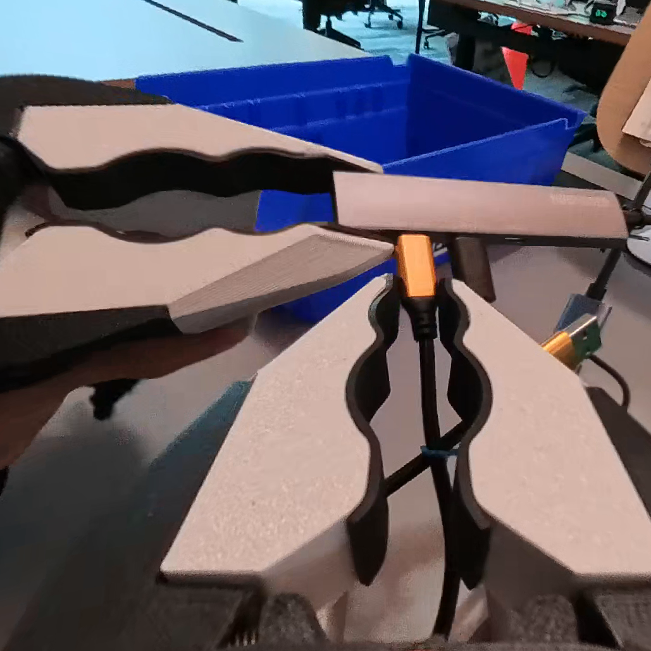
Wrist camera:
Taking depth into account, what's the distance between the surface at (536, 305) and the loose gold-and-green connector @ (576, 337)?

around 9.2 in

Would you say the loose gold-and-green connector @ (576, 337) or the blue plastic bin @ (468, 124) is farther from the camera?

the blue plastic bin

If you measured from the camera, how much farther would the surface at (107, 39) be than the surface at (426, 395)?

around 26.8 in

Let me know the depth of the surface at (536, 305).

around 14.0 in

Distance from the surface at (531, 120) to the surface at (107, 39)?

around 26.5 in

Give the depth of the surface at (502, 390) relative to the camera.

around 3.5 in

